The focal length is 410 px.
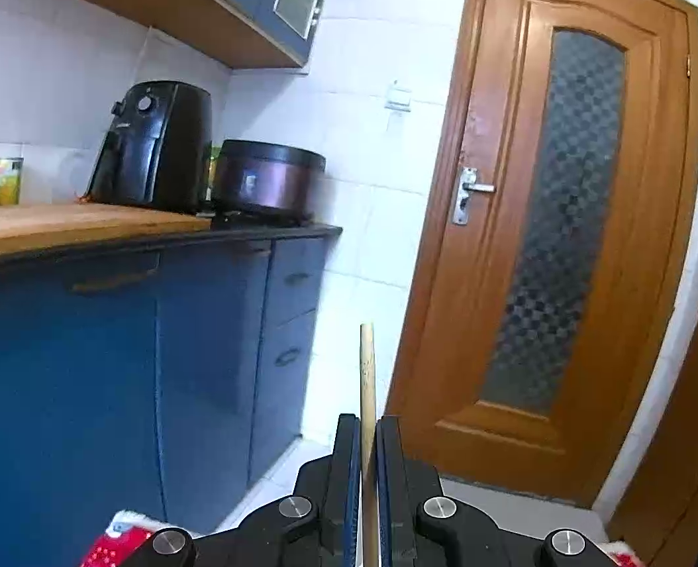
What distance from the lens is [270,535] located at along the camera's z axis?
6.4 centimetres

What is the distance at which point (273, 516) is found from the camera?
7.0 cm

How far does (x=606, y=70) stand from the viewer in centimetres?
100.2

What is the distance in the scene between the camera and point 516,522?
110.6 cm

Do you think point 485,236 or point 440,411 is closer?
point 485,236

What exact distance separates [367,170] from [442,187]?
244mm

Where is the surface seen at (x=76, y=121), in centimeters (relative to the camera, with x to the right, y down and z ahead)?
(-68.1, -41.8, 79.8)

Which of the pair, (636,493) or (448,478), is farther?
(448,478)

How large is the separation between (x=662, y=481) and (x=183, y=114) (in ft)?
5.100

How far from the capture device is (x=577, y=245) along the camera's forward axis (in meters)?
1.119

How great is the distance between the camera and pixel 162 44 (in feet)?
3.221

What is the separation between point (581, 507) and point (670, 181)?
1.207 m

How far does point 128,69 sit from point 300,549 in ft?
4.002

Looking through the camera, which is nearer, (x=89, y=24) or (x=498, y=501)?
(x=89, y=24)

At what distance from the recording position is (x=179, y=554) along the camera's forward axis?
5.8cm

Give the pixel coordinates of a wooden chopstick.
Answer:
[369, 370]

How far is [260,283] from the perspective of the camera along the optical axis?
93.5 cm

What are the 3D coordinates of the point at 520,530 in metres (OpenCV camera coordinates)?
(0.553, 0.794, 1.067)
